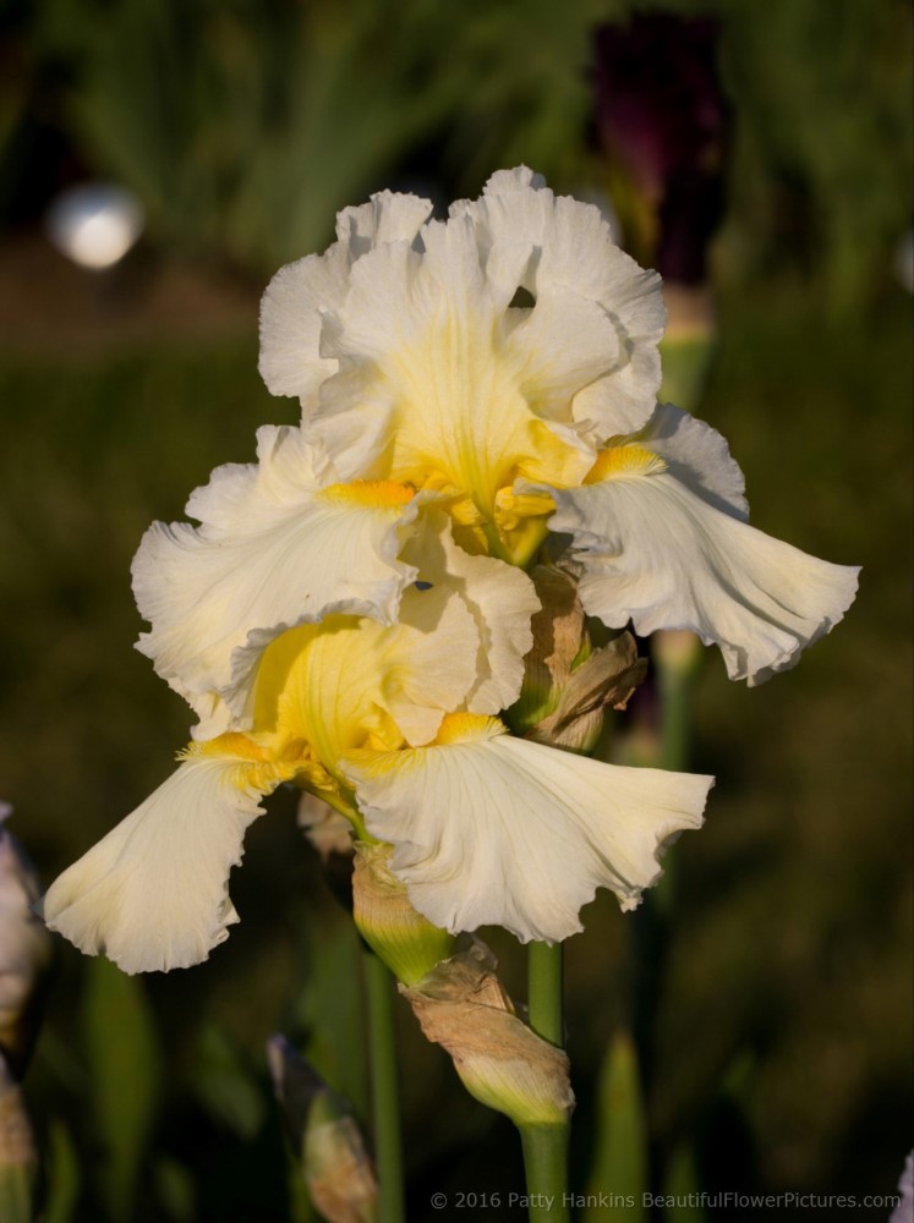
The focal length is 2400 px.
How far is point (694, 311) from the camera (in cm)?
85.1
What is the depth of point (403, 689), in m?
0.516
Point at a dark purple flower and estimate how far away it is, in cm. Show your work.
Location: (666, 131)
Edge pixels: (649, 14), (690, 283)
Span in pixels = √((690 - 649)² + (283 - 14)²) = 272 px
Real span ≈ 9.5 cm
Depth = focal length × real span / span in pixels = 2400 × 9.5 / 272 = 83.8 cm
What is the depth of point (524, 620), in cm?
51.0
